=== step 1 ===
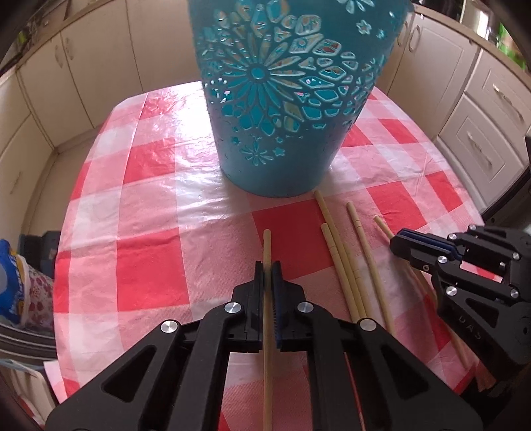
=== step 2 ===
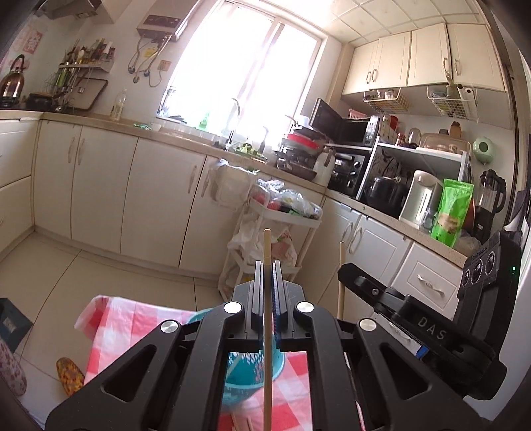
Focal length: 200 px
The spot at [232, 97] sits 1.329 m from the camera.
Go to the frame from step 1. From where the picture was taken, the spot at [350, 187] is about 0.173 m away.
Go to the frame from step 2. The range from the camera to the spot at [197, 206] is 1.029 m.
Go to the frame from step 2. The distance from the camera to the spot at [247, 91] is 1.465 m.
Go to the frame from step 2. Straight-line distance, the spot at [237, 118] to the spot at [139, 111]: 0.766 m.
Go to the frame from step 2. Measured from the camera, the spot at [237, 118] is 1.456 m away.
